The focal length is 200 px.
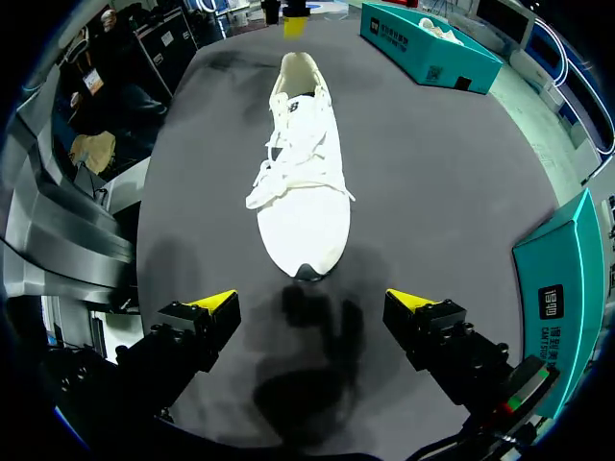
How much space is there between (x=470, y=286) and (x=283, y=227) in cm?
25.7

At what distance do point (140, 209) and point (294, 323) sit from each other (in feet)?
1.091

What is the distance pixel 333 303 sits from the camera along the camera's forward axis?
0.216m

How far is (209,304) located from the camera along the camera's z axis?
0.273 feet

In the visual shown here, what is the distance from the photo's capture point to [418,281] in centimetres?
21.6

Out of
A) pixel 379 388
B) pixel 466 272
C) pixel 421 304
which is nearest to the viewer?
pixel 421 304

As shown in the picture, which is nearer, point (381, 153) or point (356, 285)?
point (356, 285)

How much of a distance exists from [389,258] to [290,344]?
0.154 metres

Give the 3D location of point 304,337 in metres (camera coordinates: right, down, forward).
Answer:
(-0.009, 0.132, 0.204)

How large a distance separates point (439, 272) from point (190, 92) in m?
0.661

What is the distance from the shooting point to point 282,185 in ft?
0.560

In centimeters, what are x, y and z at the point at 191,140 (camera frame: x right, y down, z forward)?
(-23.1, -15.5, 32.1)

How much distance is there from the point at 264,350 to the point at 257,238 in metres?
0.139

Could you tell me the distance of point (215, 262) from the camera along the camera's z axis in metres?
0.239

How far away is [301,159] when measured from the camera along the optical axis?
0.172 metres

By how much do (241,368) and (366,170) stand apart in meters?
0.311

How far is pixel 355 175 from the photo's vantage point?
270mm

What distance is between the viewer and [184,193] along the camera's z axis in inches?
10.99

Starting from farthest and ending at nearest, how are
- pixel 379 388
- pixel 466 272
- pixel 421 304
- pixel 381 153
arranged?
pixel 381 153
pixel 466 272
pixel 379 388
pixel 421 304

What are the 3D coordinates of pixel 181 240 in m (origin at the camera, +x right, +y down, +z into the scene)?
(-0.190, 0.029, 0.252)

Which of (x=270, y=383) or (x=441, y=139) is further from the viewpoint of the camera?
(x=441, y=139)

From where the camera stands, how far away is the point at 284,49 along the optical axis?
0.437 metres

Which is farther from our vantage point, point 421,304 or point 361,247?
point 361,247
